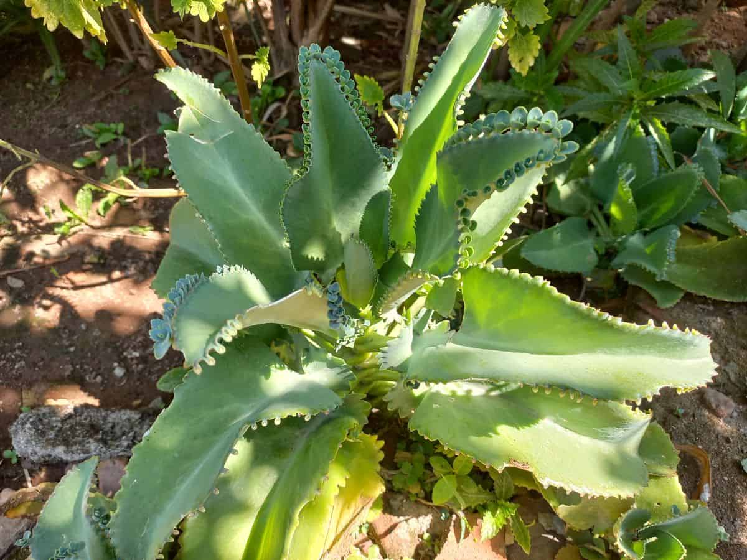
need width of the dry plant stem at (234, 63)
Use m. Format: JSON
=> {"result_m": 0.008}
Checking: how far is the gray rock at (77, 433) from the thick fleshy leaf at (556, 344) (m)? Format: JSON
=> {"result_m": 0.343}
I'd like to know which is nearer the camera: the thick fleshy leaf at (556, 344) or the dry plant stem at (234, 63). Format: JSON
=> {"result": "thick fleshy leaf"}
